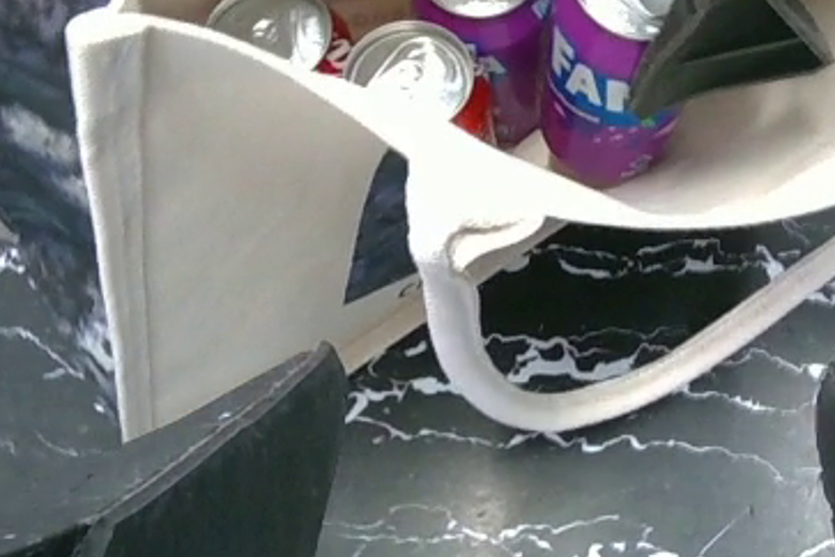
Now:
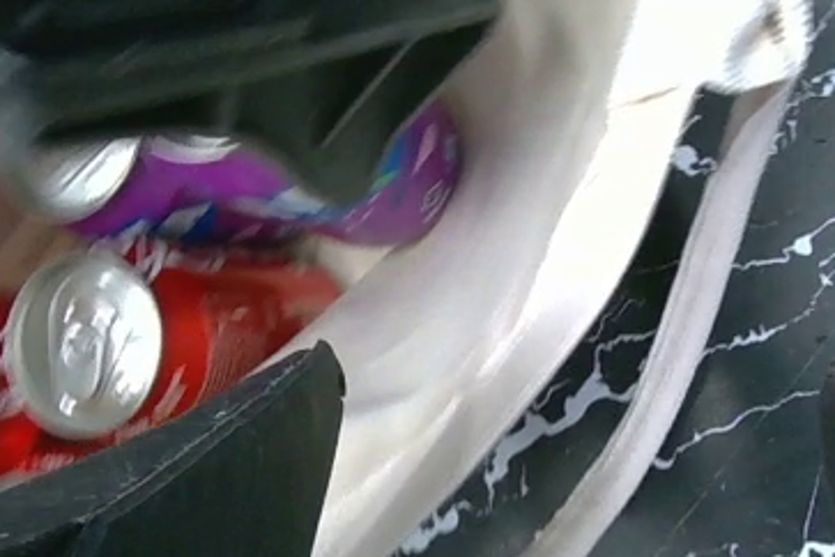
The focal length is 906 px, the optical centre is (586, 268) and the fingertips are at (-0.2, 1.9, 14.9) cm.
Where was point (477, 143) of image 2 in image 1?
[679, 154]
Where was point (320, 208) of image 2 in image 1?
[617, 108]
